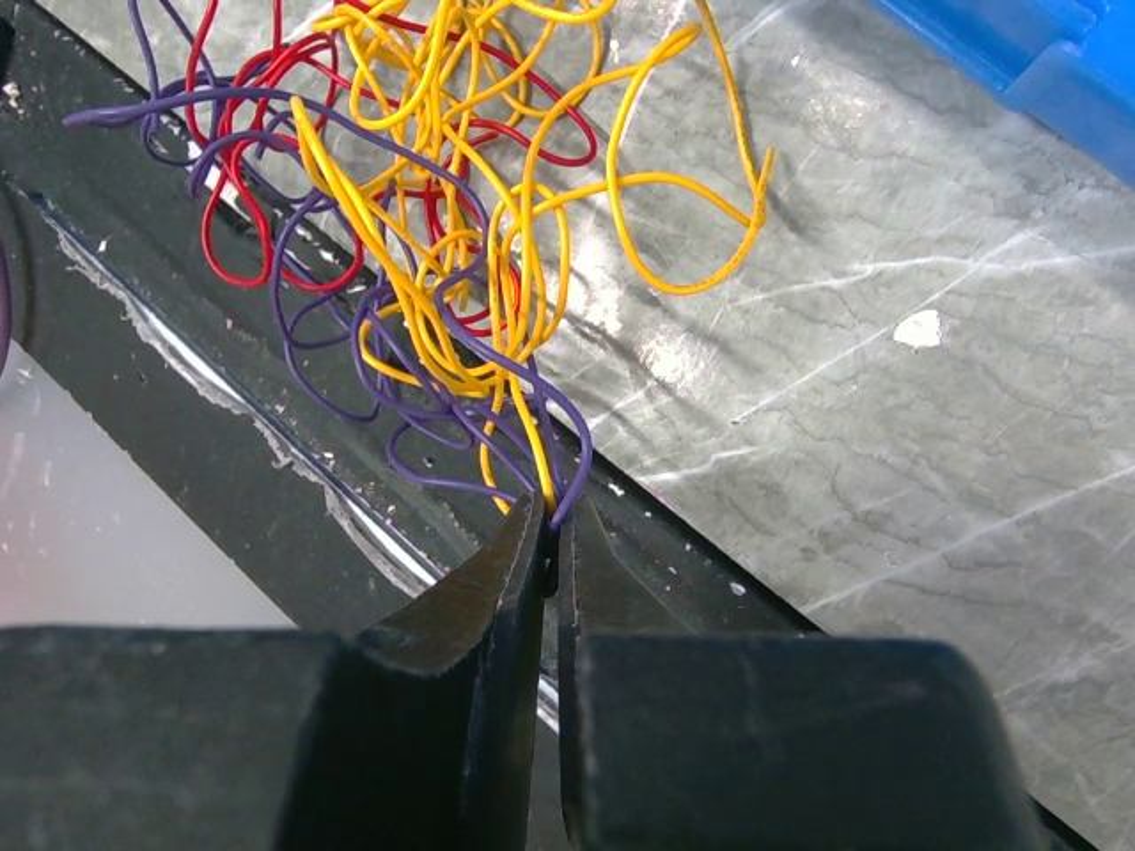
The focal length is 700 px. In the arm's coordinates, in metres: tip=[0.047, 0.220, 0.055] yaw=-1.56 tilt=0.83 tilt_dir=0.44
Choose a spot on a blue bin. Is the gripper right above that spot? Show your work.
Blue bin: at (1054, 61)
Spot straight below the gripper: (634, 468)
Gap right in the picture ≈ 0.084 m
Gap up in the picture ≈ 0.077 m
Picture right, in the arm's axes = (cos(yaw), sin(yaw)) = (cos(-1.56), sin(-1.56)) = (0.011, -1.000)
Picture up, in the arm's axes = (-sin(yaw), cos(yaw)) = (1.000, 0.011)
Move = gap right * picture right + gap up * picture up = 0.084 * (0.011, -1.000) + 0.077 * (1.000, 0.011) = (0.078, -0.083) m
Target = tip + move = (0.047, 0.220) + (0.078, -0.083) = (0.125, 0.137) m
Distance to move = sqrt(0.078^2 + (-0.083)^2) = 0.114 m
Lined up (within 0.02 m)? 0.114 >= 0.02, so no
